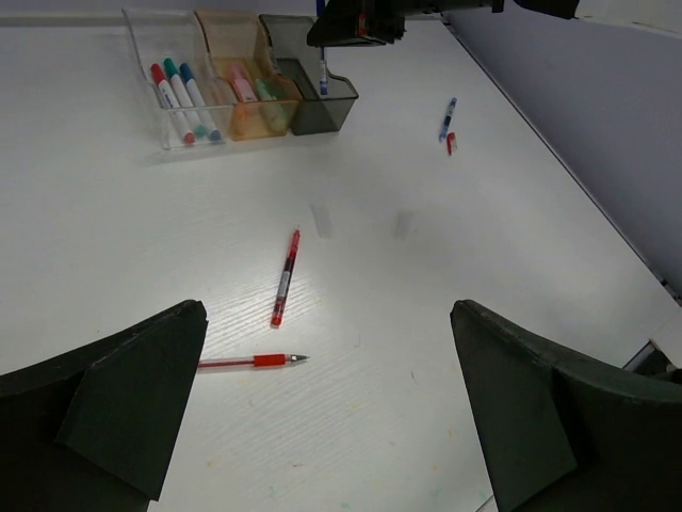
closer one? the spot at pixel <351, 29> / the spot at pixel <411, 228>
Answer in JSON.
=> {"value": "spot at pixel <351, 29>"}
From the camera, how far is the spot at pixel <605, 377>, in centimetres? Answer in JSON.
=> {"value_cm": 7.7}
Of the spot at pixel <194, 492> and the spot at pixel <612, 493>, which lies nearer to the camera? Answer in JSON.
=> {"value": "spot at pixel <612, 493>"}
